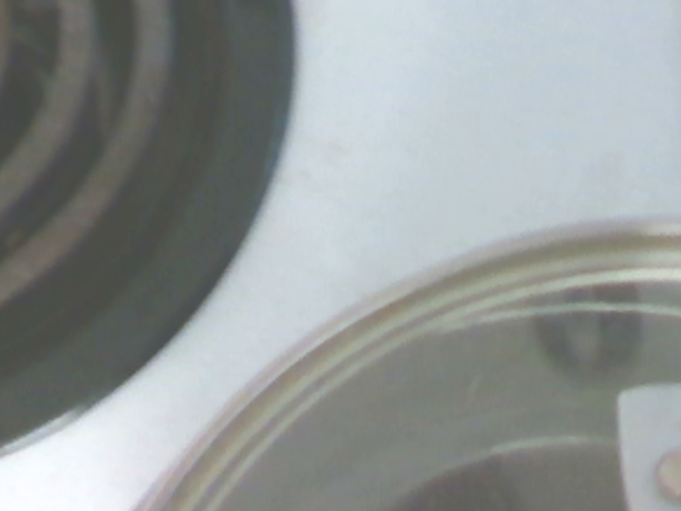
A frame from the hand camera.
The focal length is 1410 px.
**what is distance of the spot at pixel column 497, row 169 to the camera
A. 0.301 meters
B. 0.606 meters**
A

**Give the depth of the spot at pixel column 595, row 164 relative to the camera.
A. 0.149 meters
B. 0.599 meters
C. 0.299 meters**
C

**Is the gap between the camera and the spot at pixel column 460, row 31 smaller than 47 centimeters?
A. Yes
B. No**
A

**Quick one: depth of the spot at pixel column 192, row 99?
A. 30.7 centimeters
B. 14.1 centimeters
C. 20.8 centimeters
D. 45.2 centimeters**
A

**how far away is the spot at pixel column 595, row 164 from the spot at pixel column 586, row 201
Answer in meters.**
0.009 meters.

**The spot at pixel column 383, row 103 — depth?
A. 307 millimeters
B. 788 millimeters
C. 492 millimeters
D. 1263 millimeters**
A

